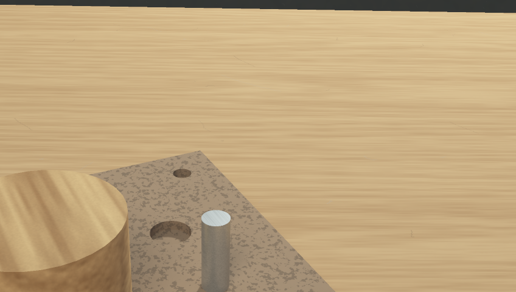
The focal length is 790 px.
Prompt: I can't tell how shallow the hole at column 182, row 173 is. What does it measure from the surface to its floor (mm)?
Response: 4 millimetres

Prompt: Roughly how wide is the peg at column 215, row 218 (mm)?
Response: 10 millimetres

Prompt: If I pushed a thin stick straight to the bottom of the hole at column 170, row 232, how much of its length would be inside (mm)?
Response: 4 millimetres

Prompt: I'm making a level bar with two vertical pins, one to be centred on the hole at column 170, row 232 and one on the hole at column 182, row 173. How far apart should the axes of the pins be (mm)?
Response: 45 millimetres

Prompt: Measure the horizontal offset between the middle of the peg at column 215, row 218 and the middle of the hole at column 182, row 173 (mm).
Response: 78 millimetres

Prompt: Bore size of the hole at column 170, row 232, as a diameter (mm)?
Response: 16 millimetres

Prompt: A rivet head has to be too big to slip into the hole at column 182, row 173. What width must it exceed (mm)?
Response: 8 millimetres

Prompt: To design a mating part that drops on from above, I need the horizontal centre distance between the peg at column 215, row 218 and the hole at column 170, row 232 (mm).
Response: 36 millimetres

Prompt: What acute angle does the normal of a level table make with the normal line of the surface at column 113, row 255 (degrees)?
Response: 90°

